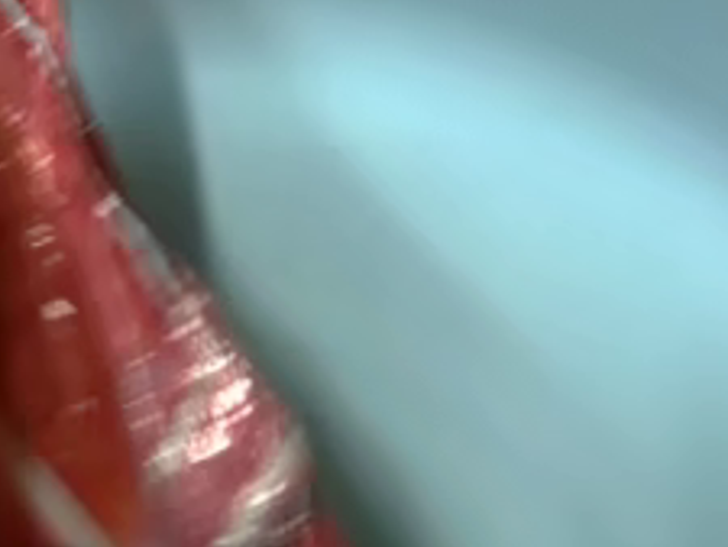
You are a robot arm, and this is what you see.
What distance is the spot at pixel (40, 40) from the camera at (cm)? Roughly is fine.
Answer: 8 centimeters
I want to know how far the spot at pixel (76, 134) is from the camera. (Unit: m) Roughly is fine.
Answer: 0.08 meters
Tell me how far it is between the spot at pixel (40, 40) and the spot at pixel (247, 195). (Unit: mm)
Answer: 26 millimeters
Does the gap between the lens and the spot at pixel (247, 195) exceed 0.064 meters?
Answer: yes
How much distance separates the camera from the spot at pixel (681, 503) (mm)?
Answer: 103 millimeters
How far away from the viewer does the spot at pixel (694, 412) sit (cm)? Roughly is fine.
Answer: 10 centimeters
